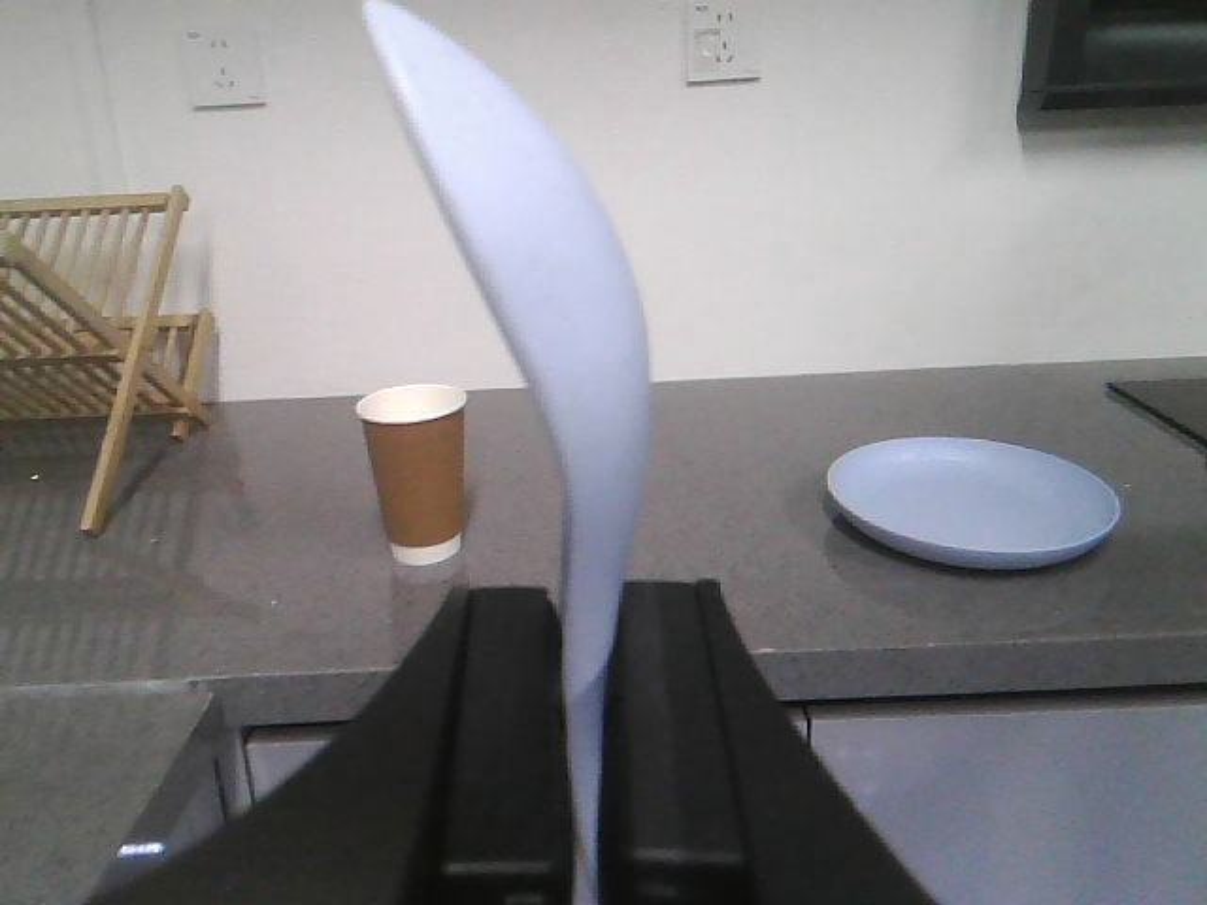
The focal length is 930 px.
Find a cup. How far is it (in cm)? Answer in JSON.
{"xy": [412, 423], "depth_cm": 70.8}
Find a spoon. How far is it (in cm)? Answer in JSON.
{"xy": [530, 225], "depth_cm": 10.1}
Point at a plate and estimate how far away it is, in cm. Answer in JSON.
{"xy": [957, 500], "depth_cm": 80.7}
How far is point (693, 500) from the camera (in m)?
0.855
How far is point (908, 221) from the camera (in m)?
1.133
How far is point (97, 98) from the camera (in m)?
1.085
